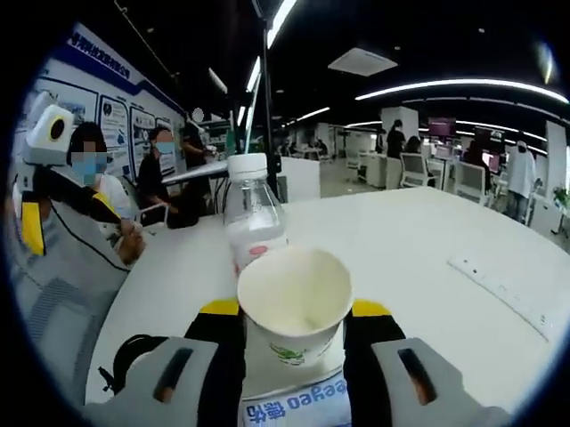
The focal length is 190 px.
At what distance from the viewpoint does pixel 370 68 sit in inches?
91.12

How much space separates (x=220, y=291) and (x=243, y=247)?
0.139 m

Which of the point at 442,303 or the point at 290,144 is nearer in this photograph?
the point at 442,303

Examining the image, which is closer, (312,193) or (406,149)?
(312,193)

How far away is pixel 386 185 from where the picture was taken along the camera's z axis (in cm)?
319.4

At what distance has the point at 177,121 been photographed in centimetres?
350.1

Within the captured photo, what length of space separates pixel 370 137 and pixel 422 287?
5.677 metres

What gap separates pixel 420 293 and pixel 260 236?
0.226 m

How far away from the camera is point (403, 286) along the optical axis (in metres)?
0.218

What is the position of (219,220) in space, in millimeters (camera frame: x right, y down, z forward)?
(-207, 10, 504)

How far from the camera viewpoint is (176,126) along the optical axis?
3519mm

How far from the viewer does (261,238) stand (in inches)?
5.70

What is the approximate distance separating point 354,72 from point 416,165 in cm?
214.0

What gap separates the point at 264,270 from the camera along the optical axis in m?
0.121

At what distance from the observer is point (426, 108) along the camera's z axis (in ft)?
12.229

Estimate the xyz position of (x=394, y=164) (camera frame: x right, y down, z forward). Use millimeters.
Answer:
(1768, -909, 2837)

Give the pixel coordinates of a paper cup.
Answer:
(295, 301)

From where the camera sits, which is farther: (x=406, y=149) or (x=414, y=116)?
(x=414, y=116)
